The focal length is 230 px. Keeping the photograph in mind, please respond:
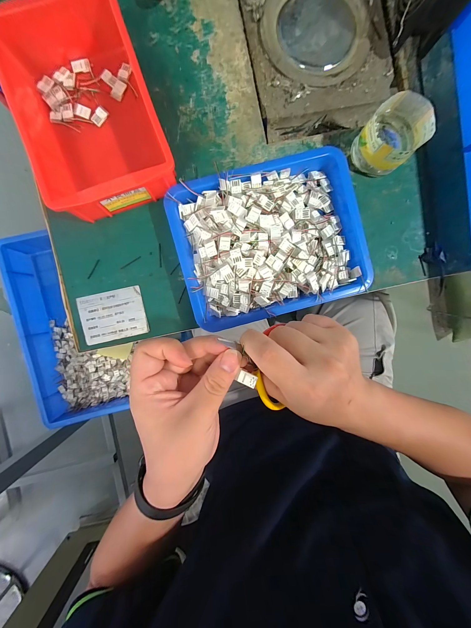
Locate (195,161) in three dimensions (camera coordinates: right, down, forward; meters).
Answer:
(-0.050, -0.189, 0.284)

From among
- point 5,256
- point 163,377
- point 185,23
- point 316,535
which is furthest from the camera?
point 5,256

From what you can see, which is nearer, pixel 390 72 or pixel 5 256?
pixel 390 72

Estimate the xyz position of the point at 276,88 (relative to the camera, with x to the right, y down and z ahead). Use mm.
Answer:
(51, -278, 284)

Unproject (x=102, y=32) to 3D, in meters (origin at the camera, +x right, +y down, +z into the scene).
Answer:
(-0.140, -0.298, 0.244)

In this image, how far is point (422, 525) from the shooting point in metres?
0.212

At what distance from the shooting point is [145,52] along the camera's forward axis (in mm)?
270

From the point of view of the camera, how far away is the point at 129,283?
0.944ft

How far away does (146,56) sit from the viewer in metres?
0.271

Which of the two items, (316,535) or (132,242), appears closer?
(316,535)

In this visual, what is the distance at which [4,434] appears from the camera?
0.959m

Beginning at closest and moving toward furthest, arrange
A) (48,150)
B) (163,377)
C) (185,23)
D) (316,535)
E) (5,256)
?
1. (163,377)
2. (316,535)
3. (48,150)
4. (185,23)
5. (5,256)

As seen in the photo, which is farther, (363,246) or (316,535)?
(363,246)

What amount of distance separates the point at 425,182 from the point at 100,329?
453mm

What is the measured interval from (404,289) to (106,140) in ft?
4.313

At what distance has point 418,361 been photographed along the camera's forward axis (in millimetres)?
1171

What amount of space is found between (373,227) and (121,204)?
1.025 ft

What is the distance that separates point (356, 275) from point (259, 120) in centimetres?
22.5

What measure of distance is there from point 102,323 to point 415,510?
40.3 cm

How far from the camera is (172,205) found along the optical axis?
265 mm

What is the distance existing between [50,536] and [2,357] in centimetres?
78.1

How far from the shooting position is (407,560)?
0.602ft

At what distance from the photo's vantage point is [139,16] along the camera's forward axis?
26.7cm
